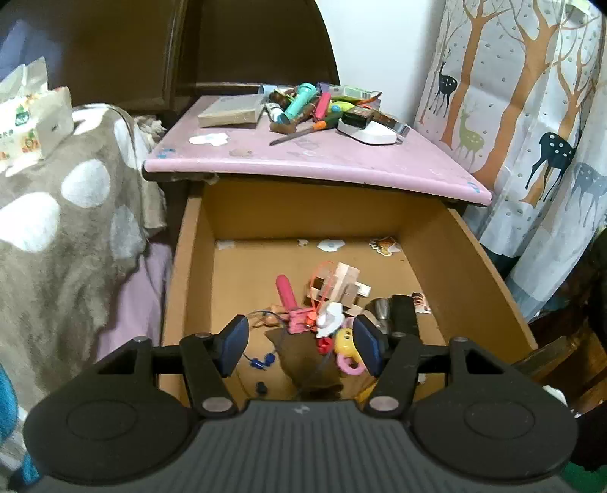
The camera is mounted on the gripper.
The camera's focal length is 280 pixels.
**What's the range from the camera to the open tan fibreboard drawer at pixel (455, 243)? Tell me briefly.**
Maybe 36.2 cm.

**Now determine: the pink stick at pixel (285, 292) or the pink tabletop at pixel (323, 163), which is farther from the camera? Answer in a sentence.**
That's the pink stick.

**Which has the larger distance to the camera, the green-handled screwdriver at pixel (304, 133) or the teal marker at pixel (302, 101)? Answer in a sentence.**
The teal marker lies farther out.

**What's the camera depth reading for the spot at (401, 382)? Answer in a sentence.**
The camera is 6.7 cm from the spot at (401, 382).

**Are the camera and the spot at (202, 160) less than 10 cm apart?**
No

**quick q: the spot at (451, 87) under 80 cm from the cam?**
Yes

